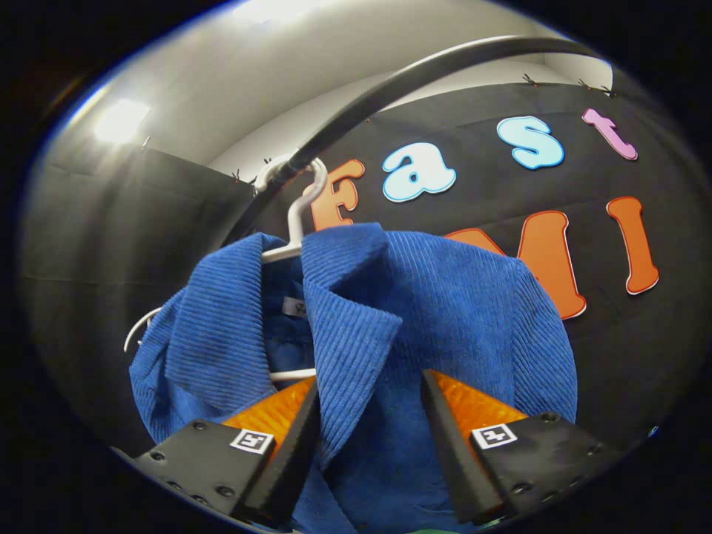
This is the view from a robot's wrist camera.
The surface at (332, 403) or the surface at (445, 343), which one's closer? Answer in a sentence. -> Of the surface at (445, 343) and the surface at (332, 403), nearest the camera position is the surface at (332, 403).
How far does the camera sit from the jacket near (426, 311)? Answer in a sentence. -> The distance from the camera to the jacket near (426, 311) comes out to 153 mm.
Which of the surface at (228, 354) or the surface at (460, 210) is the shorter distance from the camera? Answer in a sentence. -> Between the surface at (228, 354) and the surface at (460, 210), the one more in the foreground is the surface at (228, 354).
